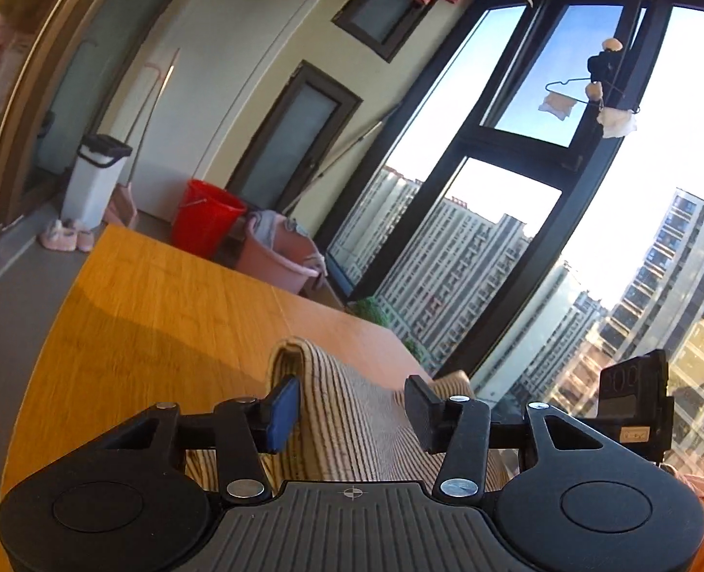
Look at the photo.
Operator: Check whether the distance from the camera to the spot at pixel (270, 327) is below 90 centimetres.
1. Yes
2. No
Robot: 1
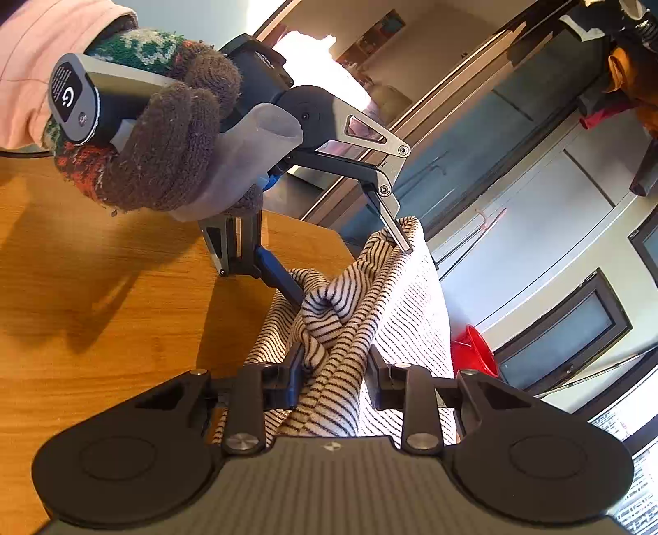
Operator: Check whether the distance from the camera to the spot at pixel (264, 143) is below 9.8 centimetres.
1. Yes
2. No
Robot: 2
